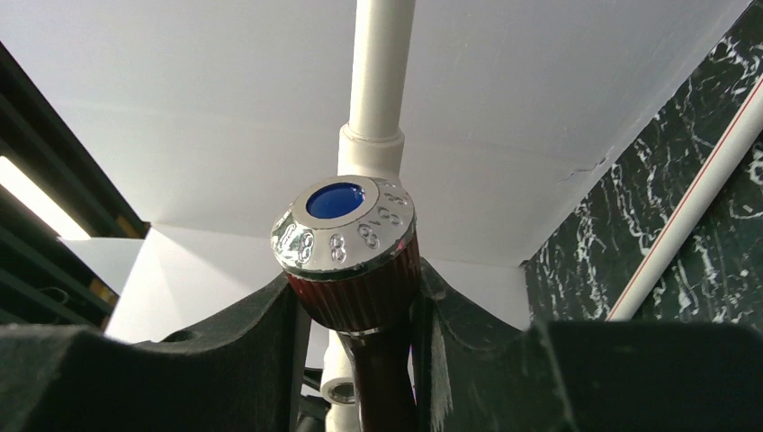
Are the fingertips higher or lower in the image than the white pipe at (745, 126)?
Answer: lower
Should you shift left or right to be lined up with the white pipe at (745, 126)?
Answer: right
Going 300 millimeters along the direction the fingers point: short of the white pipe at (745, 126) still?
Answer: no
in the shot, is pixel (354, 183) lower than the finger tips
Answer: no
